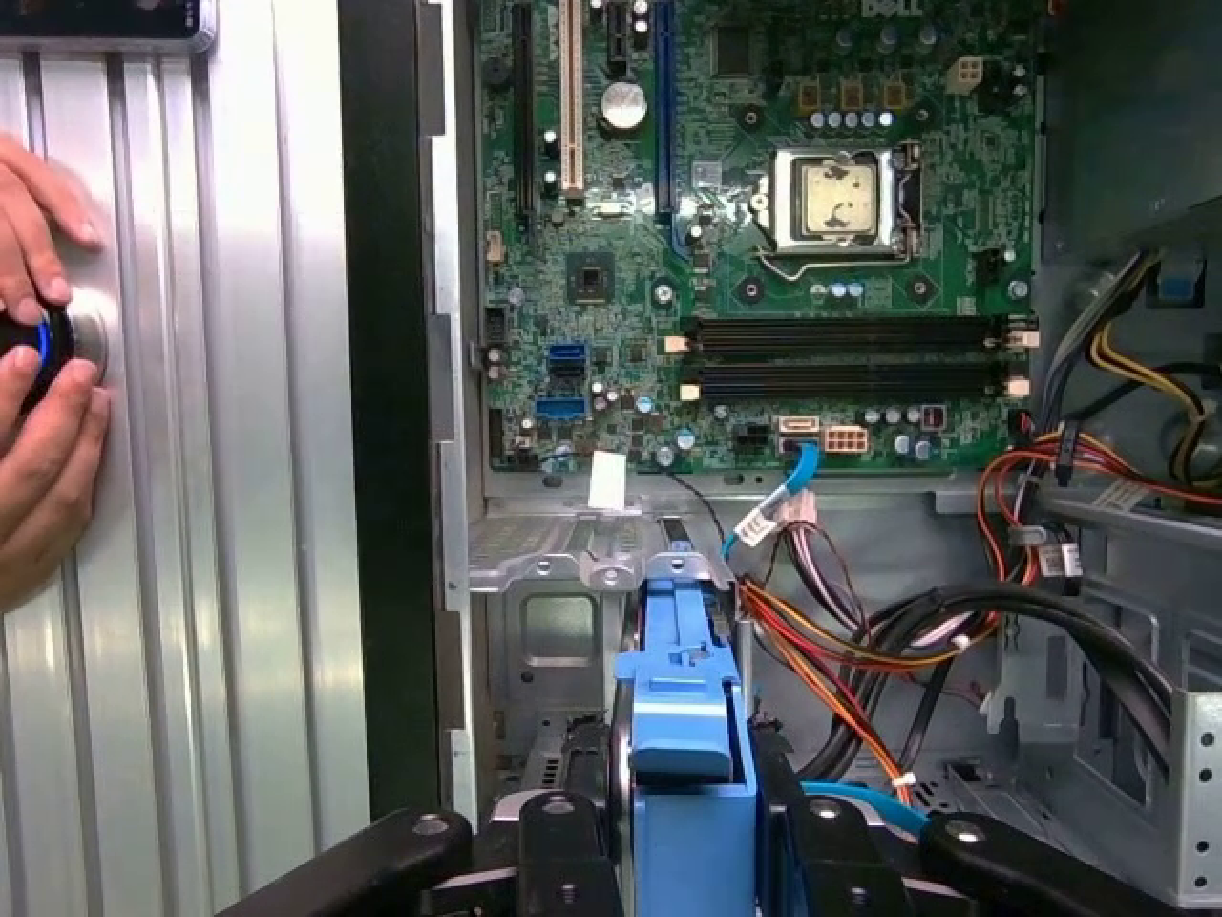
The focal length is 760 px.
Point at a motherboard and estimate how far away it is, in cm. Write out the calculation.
Position in the image: (760, 209)
Endpoints: (484, 236), (1033, 236)
Size in pixels = 1033 - 484 = 549 px
Actual size ≈ 24.5 cm
Depth = focal length * actual size / size in pixels = 760 * 24.5 / 549 = 33.9 cm
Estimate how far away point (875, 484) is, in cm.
35.1
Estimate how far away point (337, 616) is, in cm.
36.9
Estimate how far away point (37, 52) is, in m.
0.35
